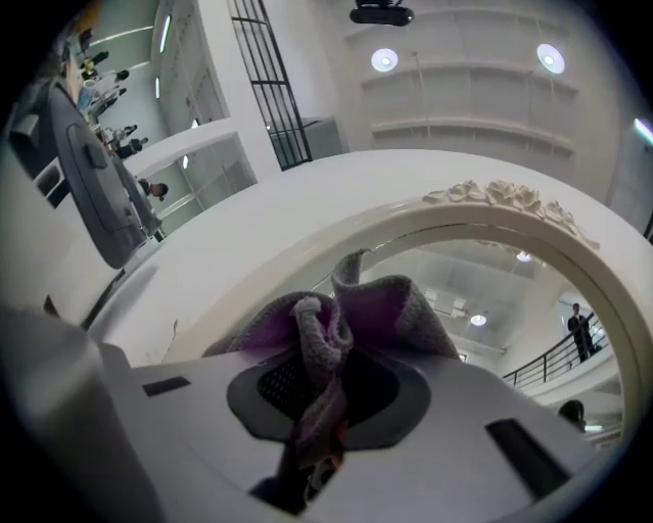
Q1. Work out how far the surface at (343, 347) is from the surface at (337, 256). Report lengths in cm.
A1. About 10.4 centimetres, straight-line.

Q2. What's the z-distance of the surface at (343, 347) from the camera (cm)?
A2. 8.1 centimetres, roughly.

Q3. How far does the surface at (379, 255) lie from the point of view of this shot (cm)?
A3. 20.1 centimetres, roughly.

Q4. What depth does the camera see the surface at (286, 137) at (cm)?
A4. It's 213.8 centimetres away.

Q5. The surface at (368, 223) from the surface at (379, 255), distance (cm)?
A5. My estimate is 4.9 centimetres.

Q6. Next: the surface at (285, 277) or the surface at (337, 256), which is closer to the camera?
A6. That would be the surface at (285, 277).

Q7. From the camera's point of view, is the surface at (266, 266) more than 30 centimetres away? (yes/no)
A7. No

